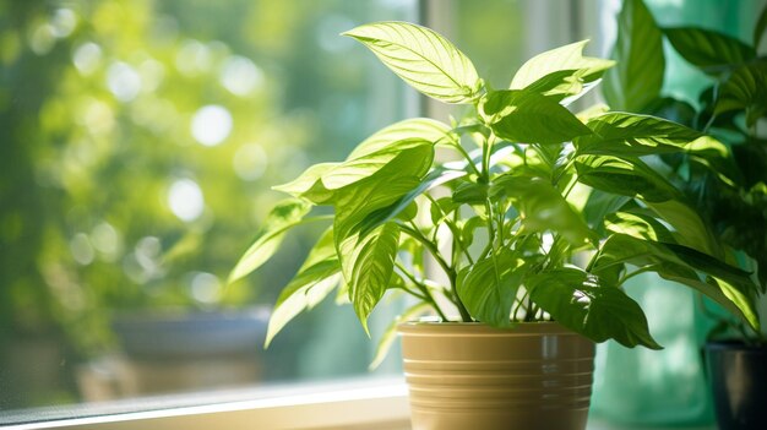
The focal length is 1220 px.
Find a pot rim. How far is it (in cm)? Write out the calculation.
Location: (480, 327)
Endpoints: (397, 327), (578, 335)
Size in the image = sqrt((578 - 397)**2 + (335 - 327)**2) = 181 px
Physical size ~ 13.0 cm
Distance = focal length * physical size / size in the image = 1220 * 13.0 / 181 = 87.6 cm
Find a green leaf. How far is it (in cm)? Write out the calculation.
Location: (678, 268)
Endpoints: (603, 244), (750, 293)
Size in the image = sqrt((750 - 603)**2 + (293 - 244)**2) = 155 px
Physical size ~ 10.9 cm
Distance = focal length * physical size / size in the image = 1220 * 10.9 / 155 = 85.8 cm
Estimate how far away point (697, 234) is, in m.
0.881
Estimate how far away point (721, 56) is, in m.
1.092
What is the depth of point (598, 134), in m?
0.850
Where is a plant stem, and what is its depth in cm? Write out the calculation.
Location: (442, 265)
Endpoints: (407, 226), (471, 320)
Size in the image = sqrt((471 - 407)**2 + (320 - 226)**2) = 114 px
Physical size ~ 8.5 cm
Distance = focal length * physical size / size in the image = 1220 * 8.5 / 114 = 91.0 cm
